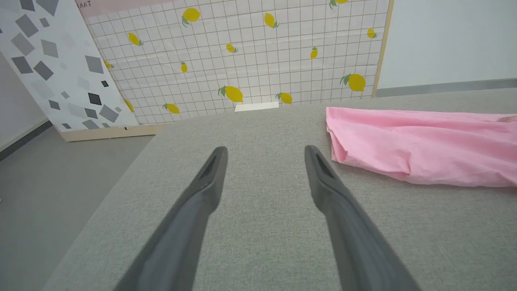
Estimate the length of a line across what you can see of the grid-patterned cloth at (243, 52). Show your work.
Actual span ≈ 123.8 cm
Opposite edges: (109, 69), (383, 35)
Span in pixels = √((383 - 109)² + (69 - 35)²) = 276 px
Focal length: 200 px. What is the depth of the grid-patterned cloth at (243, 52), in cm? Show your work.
Depth = focal length × actual span / span in pixels = 200 × 123.8 / 276 = 89.7 cm
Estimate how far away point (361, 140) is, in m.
0.295
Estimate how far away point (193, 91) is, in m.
0.970
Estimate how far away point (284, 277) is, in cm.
18.7
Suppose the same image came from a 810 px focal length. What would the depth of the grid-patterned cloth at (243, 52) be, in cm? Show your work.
Depth = focal length × actual span / span in pixels = 810 × 123.8 / 276 = 363.3 cm
